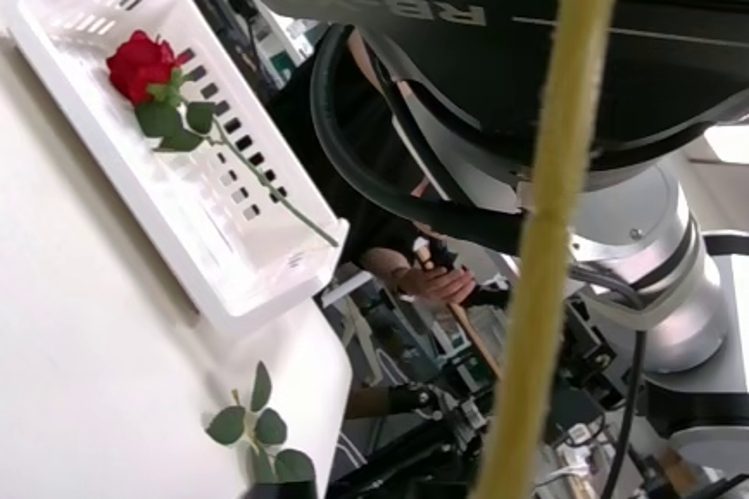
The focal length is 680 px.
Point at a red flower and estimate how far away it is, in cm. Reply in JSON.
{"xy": [132, 69], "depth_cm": 70.0}
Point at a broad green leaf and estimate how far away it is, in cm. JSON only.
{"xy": [226, 427], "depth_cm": 53.4}
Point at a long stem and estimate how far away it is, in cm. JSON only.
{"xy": [264, 182], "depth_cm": 80.9}
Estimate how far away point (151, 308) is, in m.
0.548
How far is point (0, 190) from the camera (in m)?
0.460
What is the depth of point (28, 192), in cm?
48.8
